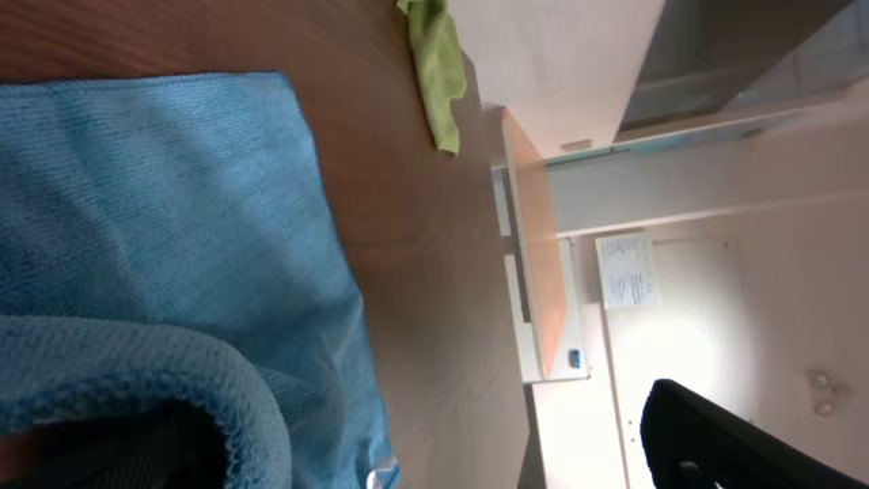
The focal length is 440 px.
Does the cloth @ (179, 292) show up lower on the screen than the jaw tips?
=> no
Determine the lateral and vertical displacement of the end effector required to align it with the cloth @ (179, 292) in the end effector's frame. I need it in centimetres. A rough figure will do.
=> 11 cm to the left, 3 cm down
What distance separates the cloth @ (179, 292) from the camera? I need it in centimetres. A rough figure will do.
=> 19 cm
